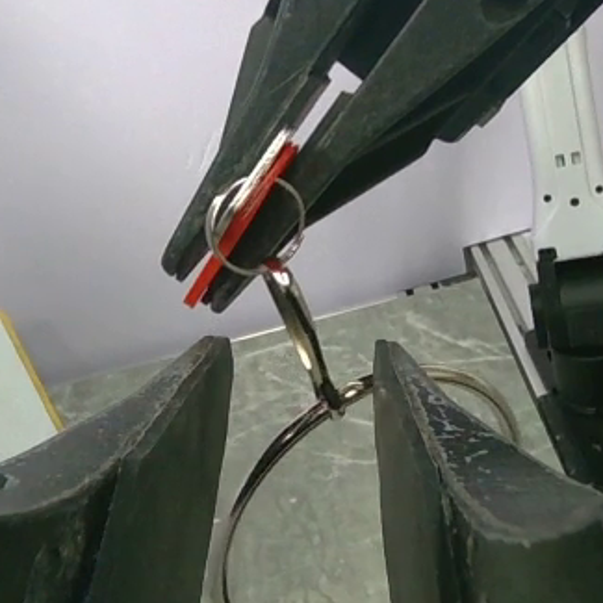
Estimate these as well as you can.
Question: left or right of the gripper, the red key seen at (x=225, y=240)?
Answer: Left

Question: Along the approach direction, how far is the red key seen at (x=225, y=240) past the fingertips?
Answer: Roughly 6 mm

